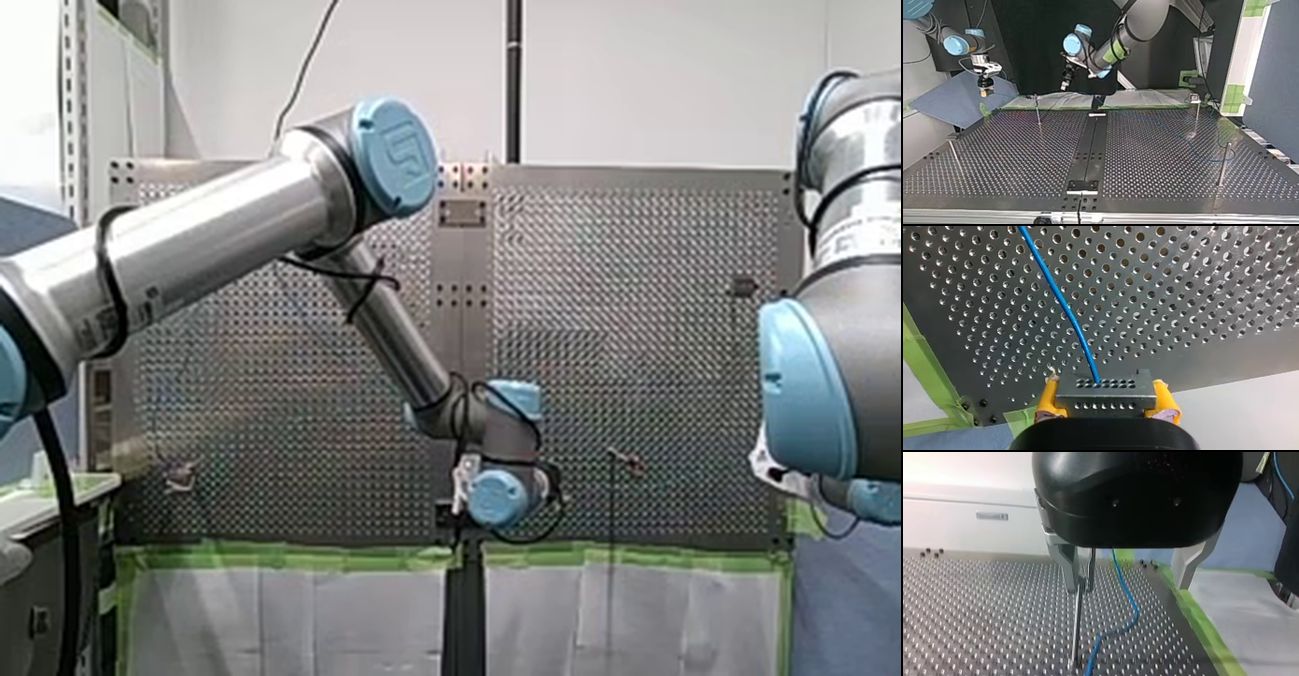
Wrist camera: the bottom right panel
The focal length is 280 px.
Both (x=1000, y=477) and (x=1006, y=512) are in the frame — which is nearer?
(x=1006, y=512)

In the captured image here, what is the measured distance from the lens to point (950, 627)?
0.420m

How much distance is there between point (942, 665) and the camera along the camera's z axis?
35.2cm

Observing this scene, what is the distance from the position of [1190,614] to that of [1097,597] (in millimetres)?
176

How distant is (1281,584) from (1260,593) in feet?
0.449

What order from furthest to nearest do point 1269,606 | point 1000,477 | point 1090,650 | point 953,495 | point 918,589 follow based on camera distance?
point 1000,477, point 953,495, point 1269,606, point 918,589, point 1090,650

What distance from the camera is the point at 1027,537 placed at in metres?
1.165

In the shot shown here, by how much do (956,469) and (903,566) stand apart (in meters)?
0.831

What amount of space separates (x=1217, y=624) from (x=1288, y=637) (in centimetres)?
13.4

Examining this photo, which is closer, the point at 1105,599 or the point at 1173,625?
the point at 1173,625

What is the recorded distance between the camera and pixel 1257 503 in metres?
1.067

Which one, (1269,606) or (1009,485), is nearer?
(1269,606)

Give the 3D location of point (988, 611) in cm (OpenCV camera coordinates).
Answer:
(-19.2, 6.4, 47.4)

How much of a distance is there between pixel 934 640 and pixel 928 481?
3.749 ft

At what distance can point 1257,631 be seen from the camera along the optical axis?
1.700 ft

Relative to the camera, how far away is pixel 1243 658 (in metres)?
0.431

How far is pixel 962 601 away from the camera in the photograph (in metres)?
0.489

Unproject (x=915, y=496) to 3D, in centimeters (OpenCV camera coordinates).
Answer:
(-71.0, -28.9, 106.9)

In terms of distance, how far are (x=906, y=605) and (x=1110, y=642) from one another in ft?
1.108

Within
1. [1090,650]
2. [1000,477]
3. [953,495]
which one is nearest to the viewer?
[1090,650]

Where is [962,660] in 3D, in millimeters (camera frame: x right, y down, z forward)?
(-181, 112, 363)

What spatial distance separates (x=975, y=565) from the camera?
632 millimetres

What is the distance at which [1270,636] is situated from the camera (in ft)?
1.673
